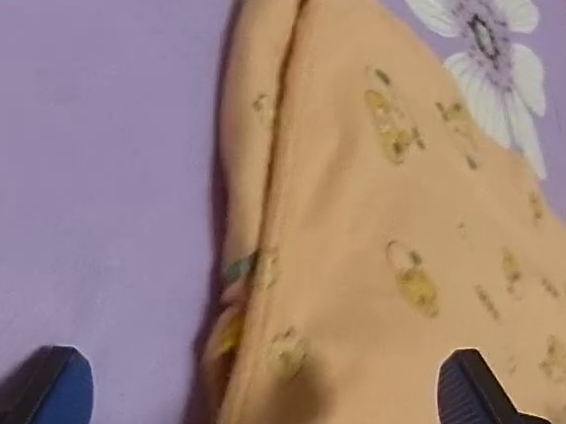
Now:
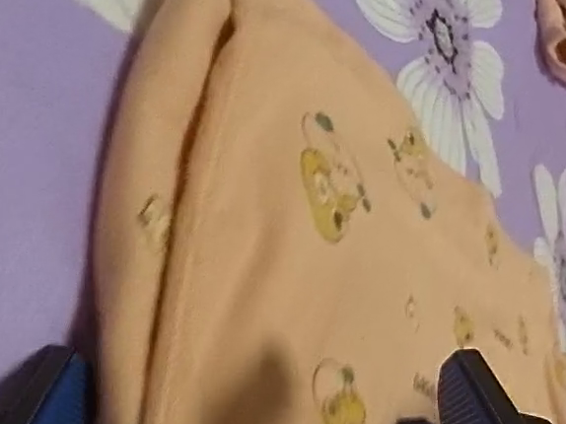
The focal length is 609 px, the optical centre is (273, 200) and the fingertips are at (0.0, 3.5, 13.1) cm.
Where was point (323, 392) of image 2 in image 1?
[397, 263]
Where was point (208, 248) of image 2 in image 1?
[303, 137]
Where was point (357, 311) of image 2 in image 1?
[418, 217]
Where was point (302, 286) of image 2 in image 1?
[373, 184]
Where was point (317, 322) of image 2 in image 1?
[386, 213]
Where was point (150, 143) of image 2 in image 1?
[258, 58]
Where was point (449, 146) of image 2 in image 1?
[493, 125]
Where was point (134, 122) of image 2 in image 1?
[246, 44]
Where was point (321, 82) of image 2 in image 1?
[379, 46]
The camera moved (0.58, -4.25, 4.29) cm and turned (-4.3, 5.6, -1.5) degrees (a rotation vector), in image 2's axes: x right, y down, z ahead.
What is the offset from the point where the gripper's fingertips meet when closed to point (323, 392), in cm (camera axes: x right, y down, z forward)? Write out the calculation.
Match in image 1: (397, 263)
Lens distortion: small
Without the rotation = (397, 263) rotated by (4.3, -5.6, 1.5) degrees = (334, 219)
Disparity in y = 219 - 392 = -173 px
Pixels from centre = 219 - 200 = 19 px
Depth = (focal length × move down - pixels from centre × move ahead) / disparity = (609 × (-4.25) - 19 × 4.29) / (-173) = (-2588.25 - 81.51) / (-173) = -2669.76 / (-173) = 15.4 cm
Right of the camera = (x - centre x) × depth / focal length = (323 - 273) × 15.4 / 609 = 1.3 cm
Down from the camera = (y - centre y) × depth / focal length = (392 - 200) × 15.4 / 609 = 4.9 cm
From the fingertips = (right, down, depth) - fingertips = (1.3, 4.9, 15.4) - (0.0, 3.5, 13.1) = (1.3, 1.4, 2.3) cm
Between the fingers? no
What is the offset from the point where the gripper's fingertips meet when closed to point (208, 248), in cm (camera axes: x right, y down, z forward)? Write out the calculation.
Match in image 1: (303, 137)
Lens distortion: small
Without the rotation = (303, 137) rotated by (4.3, -5.6, 1.5) degrees = (246, 90)
Disparity in y = 90 - 248 = -158 px
Pixels from centre = 90 - 200 = -110 px
Depth = (focal length × move down - pixels from centre × move ahead) / disparity = (609 × (-4.25) - (-110) × 4.29) / (-158) = (-2588.25 - (-471.9)) / (-158) = -2116.35 / (-158) = 13.4 cm
Right of the camera = (x - centre x) × depth / focal length = (208 - 273) × 13.4 / 609 = -1.4 cm
Down from the camera = (y - centre y) × depth / focal length = (248 - 200) × 13.4 / 609 = 1.1 cm
From the fingertips = (right, down, depth) - fingertips = (-1.4, 1.1, 13.4) - (0.0, 3.5, 13.1) = (-1.4, -2.4, 0.3) cm
Between the fingers? no
